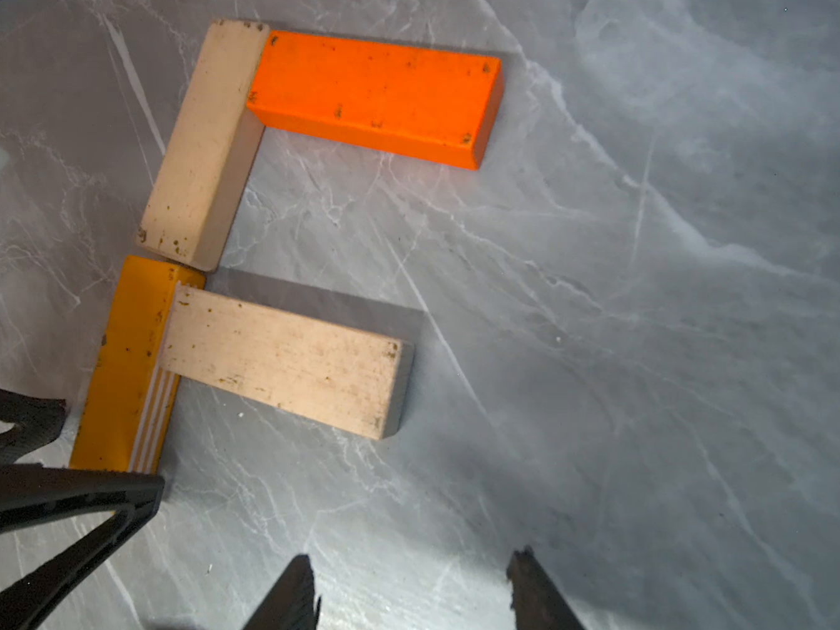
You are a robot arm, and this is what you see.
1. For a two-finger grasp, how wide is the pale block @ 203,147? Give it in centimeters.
3.2 cm.
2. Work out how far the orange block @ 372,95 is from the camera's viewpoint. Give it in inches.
5.5 in.
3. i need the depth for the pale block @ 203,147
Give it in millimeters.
158 mm.
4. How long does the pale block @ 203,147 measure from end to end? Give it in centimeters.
8.8 cm.
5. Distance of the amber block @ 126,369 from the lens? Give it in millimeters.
156 mm.
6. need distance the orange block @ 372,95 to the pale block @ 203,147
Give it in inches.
2.7 in.
